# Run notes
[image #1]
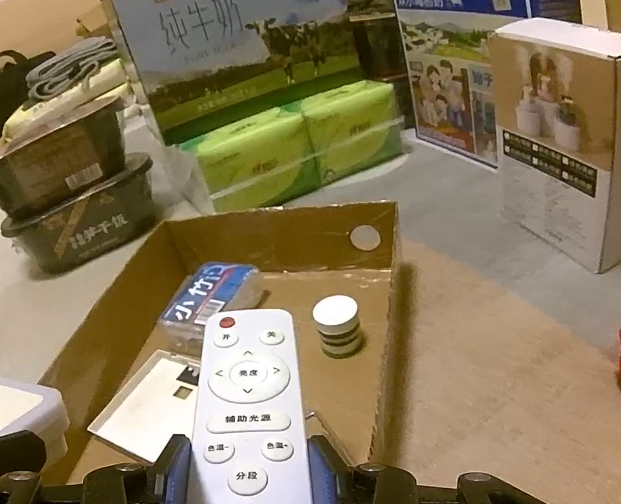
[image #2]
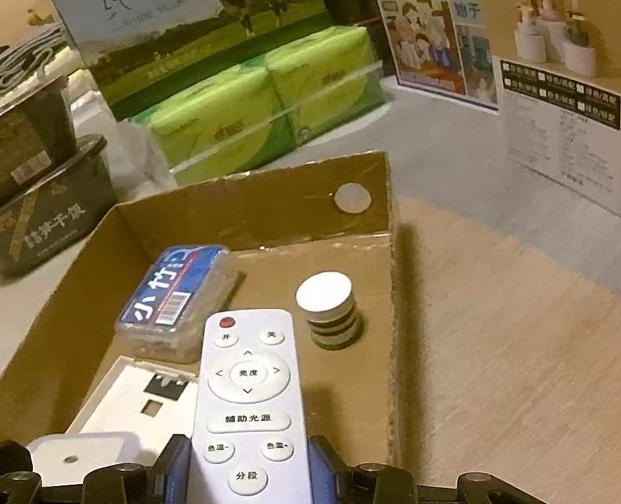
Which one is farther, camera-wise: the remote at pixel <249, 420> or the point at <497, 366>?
The point at <497, 366>, I'd say.
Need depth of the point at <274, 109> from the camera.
46.5 centimetres.
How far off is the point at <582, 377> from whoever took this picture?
That's 21.4 centimetres.
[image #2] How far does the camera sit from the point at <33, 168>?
The point at <33, 168> sits about 44.0 centimetres away.
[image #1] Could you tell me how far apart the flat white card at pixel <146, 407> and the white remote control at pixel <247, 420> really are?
Straight line: 21.1 centimetres.
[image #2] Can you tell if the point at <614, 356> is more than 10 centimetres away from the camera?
Yes
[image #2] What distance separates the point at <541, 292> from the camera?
I'd say 26.6 centimetres.
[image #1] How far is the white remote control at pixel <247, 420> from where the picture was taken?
Approximately 13.7 centimetres.
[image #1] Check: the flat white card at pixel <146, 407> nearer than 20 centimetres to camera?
No
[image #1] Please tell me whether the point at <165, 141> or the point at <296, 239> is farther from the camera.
The point at <165, 141>.
